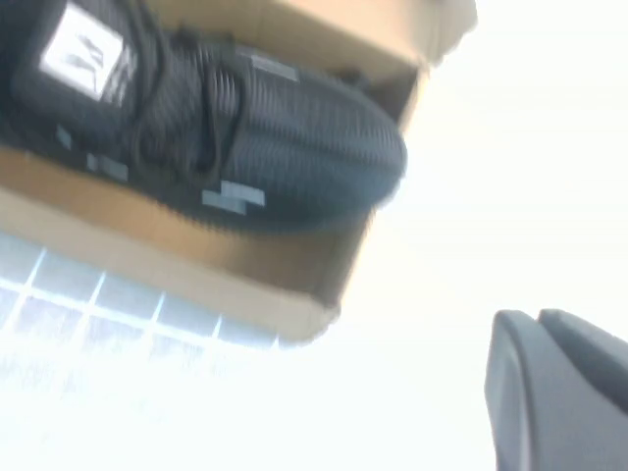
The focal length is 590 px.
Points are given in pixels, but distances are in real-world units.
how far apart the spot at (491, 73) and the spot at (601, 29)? It's about 0.162 m.
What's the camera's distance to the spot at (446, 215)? Its depth is about 0.537 m.
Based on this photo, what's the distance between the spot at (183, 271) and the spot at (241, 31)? Looks like 0.198 m.
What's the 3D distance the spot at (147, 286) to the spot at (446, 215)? approx 0.269 m
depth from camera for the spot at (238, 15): It's about 0.444 m away.
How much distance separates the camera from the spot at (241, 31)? I'd say 0.458 m.
